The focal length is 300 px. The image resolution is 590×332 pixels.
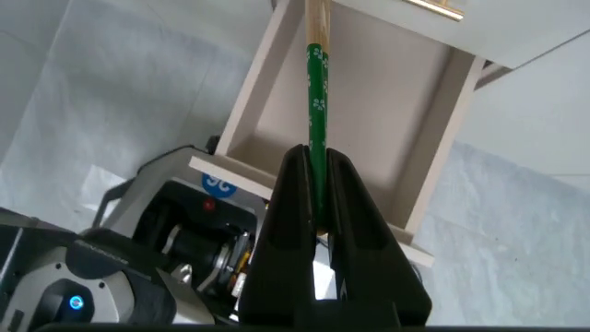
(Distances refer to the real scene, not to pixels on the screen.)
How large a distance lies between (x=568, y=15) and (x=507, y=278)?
961 mm

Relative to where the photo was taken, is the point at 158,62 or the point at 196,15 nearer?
the point at 196,15

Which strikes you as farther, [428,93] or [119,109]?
[119,109]

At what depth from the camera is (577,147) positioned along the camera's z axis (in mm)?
644

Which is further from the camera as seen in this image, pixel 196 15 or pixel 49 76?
pixel 49 76

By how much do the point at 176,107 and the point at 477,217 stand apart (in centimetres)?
111.3

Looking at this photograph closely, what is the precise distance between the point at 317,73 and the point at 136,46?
118.8cm

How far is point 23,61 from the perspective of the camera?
1027 mm

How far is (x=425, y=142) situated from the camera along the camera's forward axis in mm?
576

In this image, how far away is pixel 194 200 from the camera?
0.82m

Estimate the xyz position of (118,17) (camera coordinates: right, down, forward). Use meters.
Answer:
(-0.637, -0.538, 1.084)

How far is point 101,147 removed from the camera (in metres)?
1.12

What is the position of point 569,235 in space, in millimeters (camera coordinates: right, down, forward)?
(906, 232, 978)

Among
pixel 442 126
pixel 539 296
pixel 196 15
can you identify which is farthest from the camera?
pixel 539 296

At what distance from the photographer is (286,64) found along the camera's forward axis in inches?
25.19

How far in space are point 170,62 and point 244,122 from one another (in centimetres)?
70.4

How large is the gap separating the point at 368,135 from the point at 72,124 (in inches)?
43.52

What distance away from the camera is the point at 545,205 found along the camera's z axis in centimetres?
98.1

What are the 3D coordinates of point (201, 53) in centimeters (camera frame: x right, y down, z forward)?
(-32.8, -39.9, 106.7)

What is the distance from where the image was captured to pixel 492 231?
1.00 metres

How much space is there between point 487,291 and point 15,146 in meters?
1.81

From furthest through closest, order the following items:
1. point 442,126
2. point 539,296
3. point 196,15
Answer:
point 539,296
point 196,15
point 442,126

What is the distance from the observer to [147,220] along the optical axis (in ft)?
2.75
